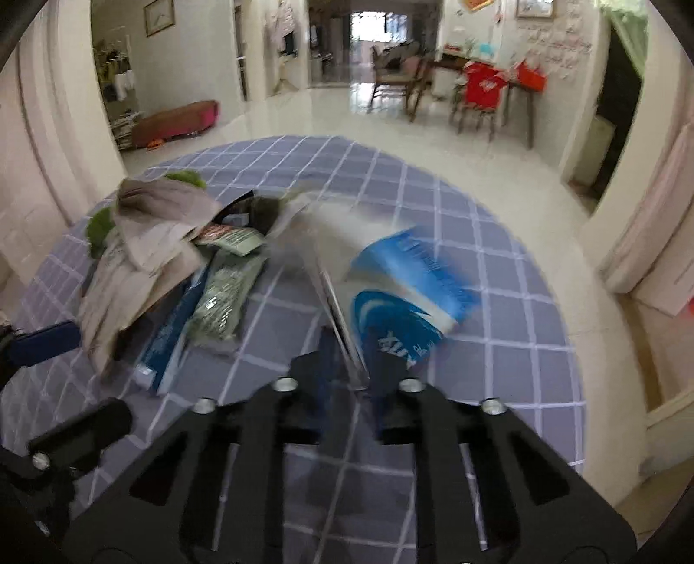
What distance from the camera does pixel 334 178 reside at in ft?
0.764

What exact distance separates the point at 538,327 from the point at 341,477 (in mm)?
138

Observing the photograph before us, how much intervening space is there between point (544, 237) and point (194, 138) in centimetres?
325.0

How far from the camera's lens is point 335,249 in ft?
0.377

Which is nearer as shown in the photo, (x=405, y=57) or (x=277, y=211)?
(x=277, y=211)

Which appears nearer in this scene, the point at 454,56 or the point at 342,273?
the point at 342,273

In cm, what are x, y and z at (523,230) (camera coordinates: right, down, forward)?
(100.1, -21.5, 128.4)

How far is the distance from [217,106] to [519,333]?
10.774ft

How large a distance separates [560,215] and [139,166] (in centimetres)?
377.6

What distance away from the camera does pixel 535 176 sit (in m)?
1.781

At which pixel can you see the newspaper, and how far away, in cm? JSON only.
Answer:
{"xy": [143, 256], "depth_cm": 12.3}

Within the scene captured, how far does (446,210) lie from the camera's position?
8.01 inches

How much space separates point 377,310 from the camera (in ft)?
0.342

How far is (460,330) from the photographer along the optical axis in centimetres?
13.3

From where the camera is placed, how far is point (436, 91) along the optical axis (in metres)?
3.226

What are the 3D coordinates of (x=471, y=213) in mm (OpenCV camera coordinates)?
(102, -45, 203)

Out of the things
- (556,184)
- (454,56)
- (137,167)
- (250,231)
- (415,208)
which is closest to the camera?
(250,231)

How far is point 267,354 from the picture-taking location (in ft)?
0.405
